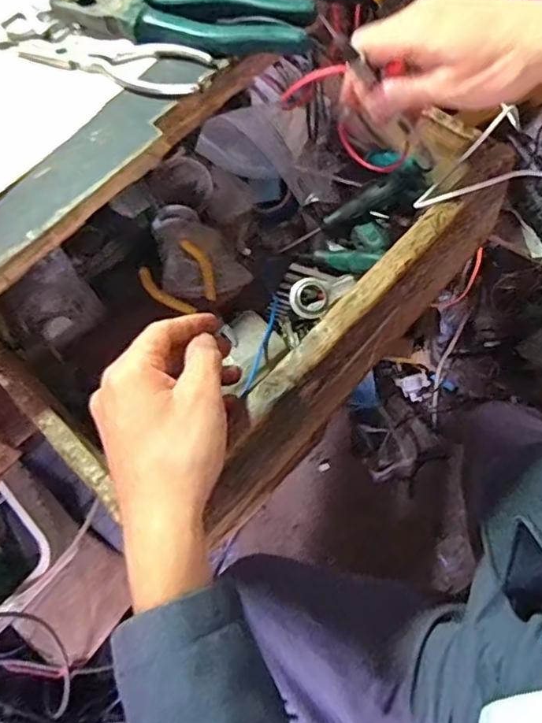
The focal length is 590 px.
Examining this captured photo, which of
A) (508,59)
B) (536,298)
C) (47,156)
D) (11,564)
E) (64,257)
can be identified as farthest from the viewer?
(536,298)

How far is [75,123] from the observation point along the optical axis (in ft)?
1.35

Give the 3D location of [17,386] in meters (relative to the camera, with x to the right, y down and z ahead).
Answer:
(-0.176, 0.015, 0.436)

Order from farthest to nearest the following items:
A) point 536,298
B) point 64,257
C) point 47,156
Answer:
point 536,298 → point 64,257 → point 47,156

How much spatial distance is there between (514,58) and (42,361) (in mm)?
415

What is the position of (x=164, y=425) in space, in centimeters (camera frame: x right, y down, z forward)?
(-5.8, 3.4, 33.7)

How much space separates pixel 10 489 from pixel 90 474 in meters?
0.46

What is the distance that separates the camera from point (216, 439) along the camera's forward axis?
0.35m

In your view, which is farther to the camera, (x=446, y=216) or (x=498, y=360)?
(x=498, y=360)

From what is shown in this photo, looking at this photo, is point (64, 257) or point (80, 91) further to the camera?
point (64, 257)

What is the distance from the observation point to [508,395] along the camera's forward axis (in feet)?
3.46

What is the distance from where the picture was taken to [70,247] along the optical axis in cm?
52.9

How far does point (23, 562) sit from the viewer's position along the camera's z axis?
850mm

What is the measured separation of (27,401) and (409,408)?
83.3 cm

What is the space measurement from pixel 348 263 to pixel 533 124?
1.521ft

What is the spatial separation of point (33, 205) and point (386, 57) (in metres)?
0.25

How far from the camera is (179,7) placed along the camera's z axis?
0.42 metres

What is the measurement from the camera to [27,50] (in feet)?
1.46

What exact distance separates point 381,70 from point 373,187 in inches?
5.36

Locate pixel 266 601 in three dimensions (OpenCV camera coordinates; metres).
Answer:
(-0.002, 0.222, 0.588)

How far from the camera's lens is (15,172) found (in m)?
0.40

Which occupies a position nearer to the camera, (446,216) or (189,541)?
(189,541)

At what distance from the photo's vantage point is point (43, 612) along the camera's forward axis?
96.5 centimetres
